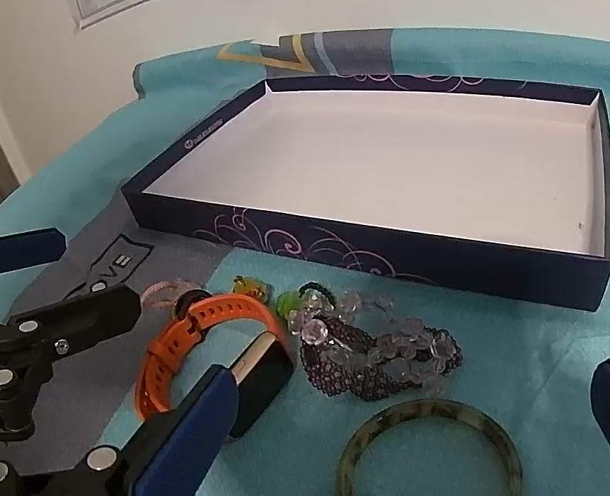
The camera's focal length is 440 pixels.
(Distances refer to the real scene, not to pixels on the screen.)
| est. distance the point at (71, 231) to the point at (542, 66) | 43.8 cm |
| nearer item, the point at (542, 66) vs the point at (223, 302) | the point at (223, 302) |
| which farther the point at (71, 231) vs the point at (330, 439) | the point at (71, 231) |
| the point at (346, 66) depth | 44.0 cm |
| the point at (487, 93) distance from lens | 29.1 cm |
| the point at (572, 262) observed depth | 14.3 cm |
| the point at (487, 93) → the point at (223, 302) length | 24.2 cm |
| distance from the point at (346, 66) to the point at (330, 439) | 39.4 cm |
